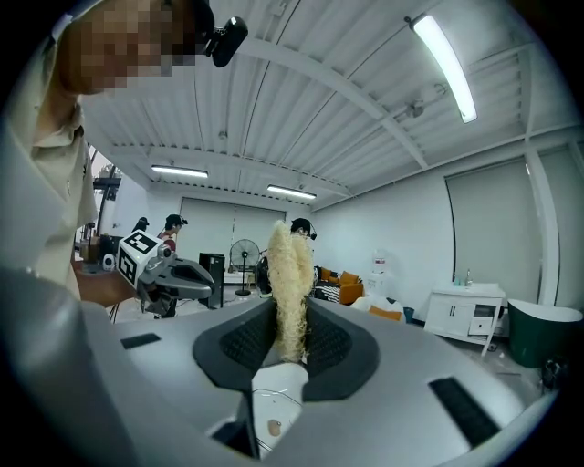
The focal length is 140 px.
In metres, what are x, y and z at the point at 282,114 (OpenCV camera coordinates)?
(-0.120, -1.476, 1.426)

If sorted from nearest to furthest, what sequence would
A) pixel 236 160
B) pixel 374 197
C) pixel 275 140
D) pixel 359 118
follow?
pixel 359 118, pixel 275 140, pixel 236 160, pixel 374 197

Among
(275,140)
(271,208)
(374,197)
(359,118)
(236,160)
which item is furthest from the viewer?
(271,208)

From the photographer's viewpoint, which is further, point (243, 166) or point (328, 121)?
point (243, 166)

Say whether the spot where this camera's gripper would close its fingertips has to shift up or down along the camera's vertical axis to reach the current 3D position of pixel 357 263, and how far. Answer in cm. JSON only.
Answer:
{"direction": "down", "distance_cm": 73.0}

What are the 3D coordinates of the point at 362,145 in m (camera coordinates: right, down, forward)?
(1.124, -1.365, 1.837)

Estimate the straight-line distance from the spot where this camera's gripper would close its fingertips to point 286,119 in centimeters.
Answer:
207.7

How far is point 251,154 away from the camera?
2.28m

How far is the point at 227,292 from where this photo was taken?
329.2cm

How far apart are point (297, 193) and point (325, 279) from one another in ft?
8.49

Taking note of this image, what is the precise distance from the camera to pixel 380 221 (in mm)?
2705

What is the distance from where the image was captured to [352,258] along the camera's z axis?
129.19 inches

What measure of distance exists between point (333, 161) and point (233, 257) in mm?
3398

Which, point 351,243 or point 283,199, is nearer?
point 351,243

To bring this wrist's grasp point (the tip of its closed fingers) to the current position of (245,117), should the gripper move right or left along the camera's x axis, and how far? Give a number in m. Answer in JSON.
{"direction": "left", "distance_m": 0.594}

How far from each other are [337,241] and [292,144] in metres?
2.83

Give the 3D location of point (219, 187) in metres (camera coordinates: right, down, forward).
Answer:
(-2.193, -1.329, 3.783)

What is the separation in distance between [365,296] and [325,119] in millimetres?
3091

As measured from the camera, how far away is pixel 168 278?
18.2 cm

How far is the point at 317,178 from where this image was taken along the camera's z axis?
3.04 meters

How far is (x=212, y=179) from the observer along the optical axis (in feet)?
10.61

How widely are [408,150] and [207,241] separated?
5.07 metres

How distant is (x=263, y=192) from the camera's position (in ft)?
13.76

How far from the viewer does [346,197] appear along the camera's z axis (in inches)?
138.56

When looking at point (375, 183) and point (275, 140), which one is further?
point (375, 183)

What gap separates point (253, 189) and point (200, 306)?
3.26m

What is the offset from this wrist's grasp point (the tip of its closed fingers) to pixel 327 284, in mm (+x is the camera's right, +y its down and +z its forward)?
(940, 1351, 3348)
